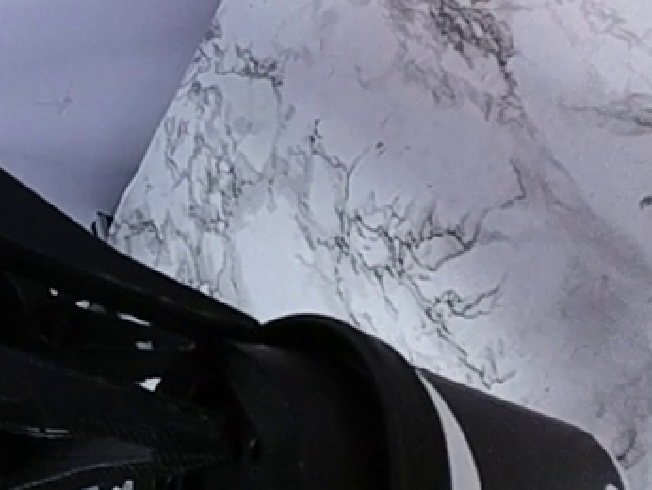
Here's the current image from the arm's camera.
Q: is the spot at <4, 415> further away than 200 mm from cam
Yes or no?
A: No.
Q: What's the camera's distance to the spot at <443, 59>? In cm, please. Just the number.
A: 28.9
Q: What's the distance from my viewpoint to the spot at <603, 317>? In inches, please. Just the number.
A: 7.6
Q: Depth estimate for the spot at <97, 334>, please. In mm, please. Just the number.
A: 152
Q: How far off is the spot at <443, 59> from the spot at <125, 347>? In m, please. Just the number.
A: 0.208
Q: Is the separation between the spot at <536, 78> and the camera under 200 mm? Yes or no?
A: No.
